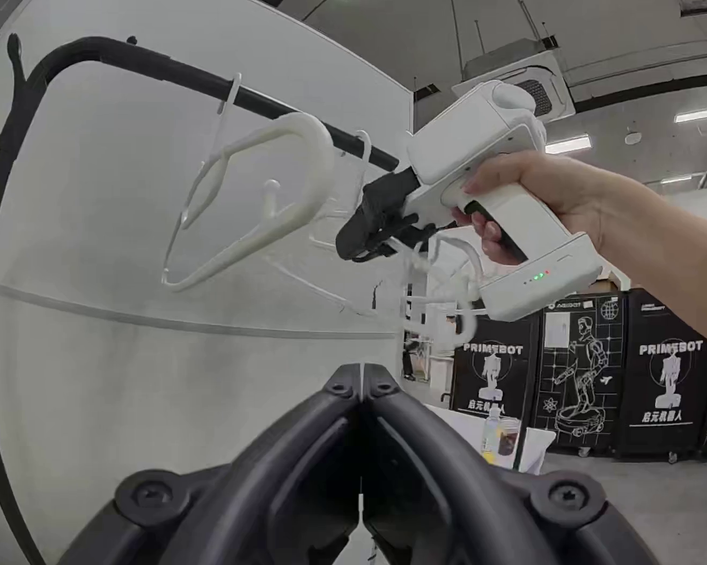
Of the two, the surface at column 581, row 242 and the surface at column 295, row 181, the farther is the surface at column 295, row 181.
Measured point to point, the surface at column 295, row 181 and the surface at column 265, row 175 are 7.1 cm apart.
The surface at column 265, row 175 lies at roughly 58.2 cm from the camera.
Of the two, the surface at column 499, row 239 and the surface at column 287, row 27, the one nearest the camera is the surface at column 499, row 239.
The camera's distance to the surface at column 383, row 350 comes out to 76.8 cm.
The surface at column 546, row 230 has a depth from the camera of 17.4 cm.
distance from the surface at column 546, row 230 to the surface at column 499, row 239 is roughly 3.8 cm
